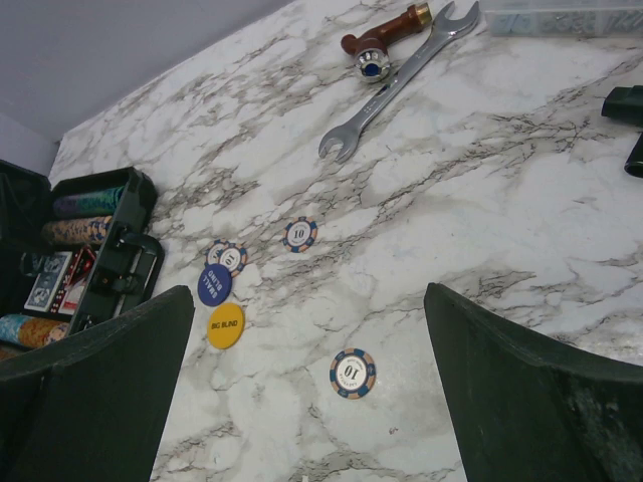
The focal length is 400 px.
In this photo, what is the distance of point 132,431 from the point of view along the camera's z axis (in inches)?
4.07

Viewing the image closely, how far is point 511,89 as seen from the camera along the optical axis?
356 millimetres

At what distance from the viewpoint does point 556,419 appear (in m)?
0.068

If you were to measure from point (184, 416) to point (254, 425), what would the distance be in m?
0.089

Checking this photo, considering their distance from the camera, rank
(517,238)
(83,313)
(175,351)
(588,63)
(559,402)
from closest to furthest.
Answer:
1. (559,402)
2. (175,351)
3. (517,238)
4. (588,63)
5. (83,313)

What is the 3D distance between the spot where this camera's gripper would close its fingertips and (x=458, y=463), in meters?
0.197

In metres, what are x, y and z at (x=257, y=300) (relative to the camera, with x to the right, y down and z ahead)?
(-0.068, 0.059, 0.402)

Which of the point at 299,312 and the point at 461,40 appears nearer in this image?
the point at 299,312

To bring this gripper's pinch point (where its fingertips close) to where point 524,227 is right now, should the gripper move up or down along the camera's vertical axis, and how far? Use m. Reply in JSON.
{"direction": "up", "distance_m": 0.032}

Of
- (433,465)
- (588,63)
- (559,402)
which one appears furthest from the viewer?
(588,63)

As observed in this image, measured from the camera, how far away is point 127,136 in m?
0.696

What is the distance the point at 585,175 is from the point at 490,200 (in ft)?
0.226

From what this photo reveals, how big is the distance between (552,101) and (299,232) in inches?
10.08

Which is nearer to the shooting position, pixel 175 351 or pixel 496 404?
pixel 496 404

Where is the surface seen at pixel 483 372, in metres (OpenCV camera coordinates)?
(0.040, 0.032, 0.098)

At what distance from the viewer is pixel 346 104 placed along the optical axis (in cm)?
45.3

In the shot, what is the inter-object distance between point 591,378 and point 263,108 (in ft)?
1.711

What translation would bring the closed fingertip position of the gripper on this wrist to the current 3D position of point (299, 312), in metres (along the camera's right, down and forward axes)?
(-0.017, 0.046, 0.223)

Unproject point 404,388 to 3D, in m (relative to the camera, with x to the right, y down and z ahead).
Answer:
(0.061, 0.110, 0.299)

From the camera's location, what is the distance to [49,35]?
659 millimetres

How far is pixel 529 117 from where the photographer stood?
1.102 feet

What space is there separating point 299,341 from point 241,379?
71mm

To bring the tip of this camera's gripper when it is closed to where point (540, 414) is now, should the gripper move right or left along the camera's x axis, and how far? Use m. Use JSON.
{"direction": "right", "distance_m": 0.046}

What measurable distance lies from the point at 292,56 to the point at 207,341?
39.1cm

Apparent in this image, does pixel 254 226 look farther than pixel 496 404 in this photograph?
Yes

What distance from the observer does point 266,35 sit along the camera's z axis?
0.599 meters

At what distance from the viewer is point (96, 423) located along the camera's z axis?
88mm
